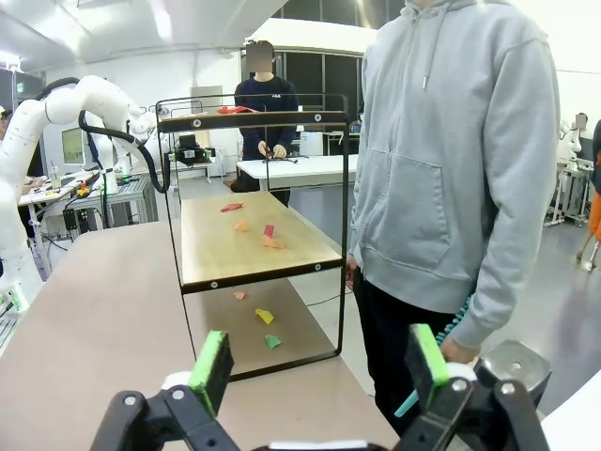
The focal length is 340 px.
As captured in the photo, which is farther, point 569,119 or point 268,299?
point 569,119

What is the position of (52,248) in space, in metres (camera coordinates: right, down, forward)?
(-1.882, 0.119, 2.100)

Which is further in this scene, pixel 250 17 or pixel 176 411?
pixel 250 17

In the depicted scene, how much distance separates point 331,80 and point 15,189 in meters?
5.948

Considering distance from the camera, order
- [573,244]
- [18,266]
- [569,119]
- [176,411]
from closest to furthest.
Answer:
[176,411] < [18,266] < [573,244] < [569,119]

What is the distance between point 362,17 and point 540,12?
3.242 metres

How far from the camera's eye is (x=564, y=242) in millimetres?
2851

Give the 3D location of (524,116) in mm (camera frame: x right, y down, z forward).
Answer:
(333, -172, 405)

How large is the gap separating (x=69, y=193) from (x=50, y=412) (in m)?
2.272

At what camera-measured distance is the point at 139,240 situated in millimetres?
944

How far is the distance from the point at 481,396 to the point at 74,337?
0.639m

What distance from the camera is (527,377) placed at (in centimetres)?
89.1

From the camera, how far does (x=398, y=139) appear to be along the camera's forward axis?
1.912ft

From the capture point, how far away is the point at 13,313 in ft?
2.381

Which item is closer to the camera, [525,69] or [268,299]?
[525,69]

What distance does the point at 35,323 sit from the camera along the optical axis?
52.6cm

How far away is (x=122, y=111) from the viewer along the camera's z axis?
0.949 m

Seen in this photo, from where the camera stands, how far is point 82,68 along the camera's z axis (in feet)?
16.741

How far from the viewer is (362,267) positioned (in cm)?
73.6

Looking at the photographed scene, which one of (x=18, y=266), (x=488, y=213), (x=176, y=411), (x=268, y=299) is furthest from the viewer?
(x=18, y=266)

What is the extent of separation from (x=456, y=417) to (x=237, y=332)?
1.644 feet

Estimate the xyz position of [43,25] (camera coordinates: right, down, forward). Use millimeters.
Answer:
(-3395, -2745, 2930)

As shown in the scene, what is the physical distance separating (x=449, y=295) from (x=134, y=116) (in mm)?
1066
